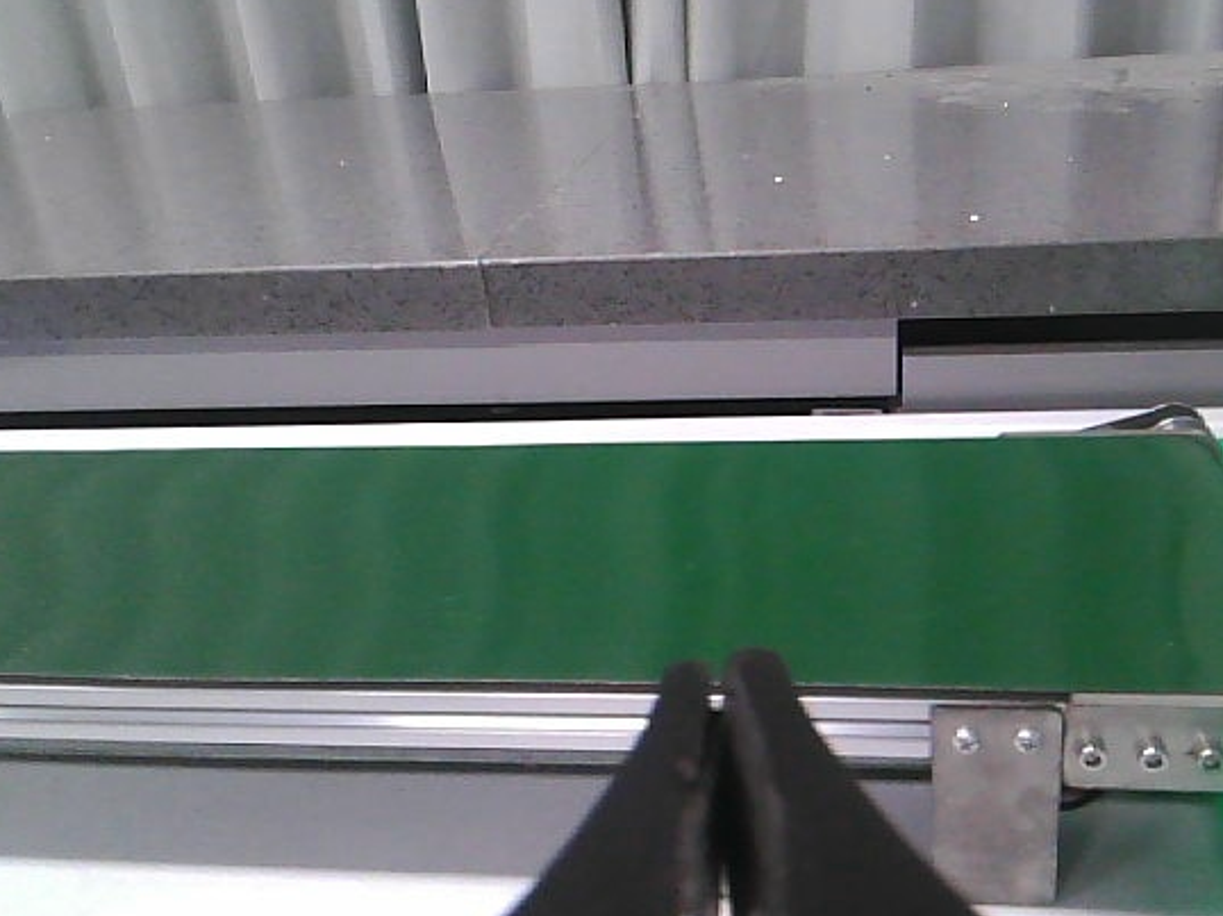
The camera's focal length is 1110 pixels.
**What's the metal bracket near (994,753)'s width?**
Approximately 1.2 inches

